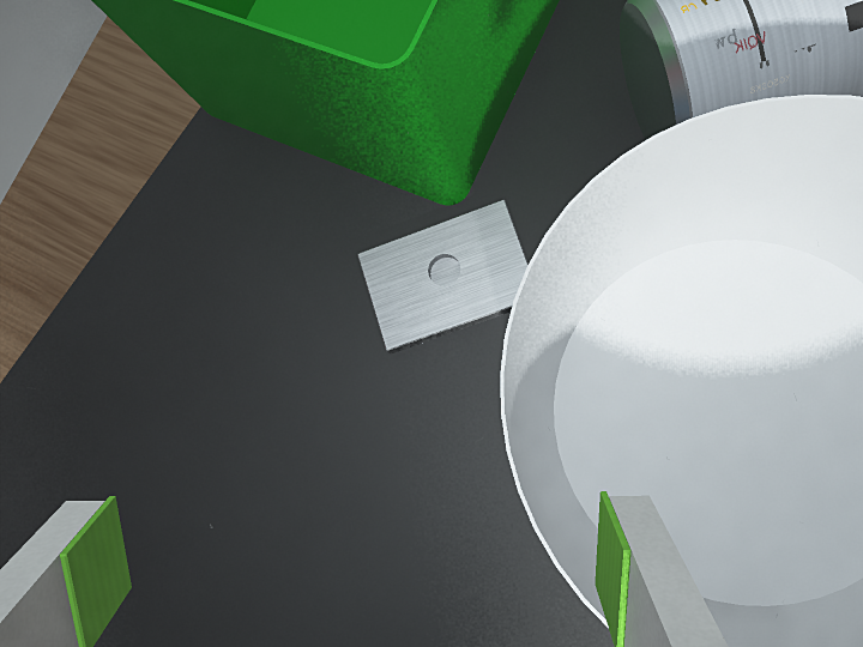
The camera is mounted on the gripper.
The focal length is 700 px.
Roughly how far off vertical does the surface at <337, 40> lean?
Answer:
90°.
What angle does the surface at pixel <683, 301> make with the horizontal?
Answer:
0°.
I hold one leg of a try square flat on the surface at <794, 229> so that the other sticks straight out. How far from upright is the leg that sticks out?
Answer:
75°.
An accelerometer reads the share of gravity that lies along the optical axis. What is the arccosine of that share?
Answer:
16°.
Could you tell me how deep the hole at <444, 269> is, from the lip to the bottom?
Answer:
6 mm.
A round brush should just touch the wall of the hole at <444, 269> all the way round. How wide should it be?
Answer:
15 mm.
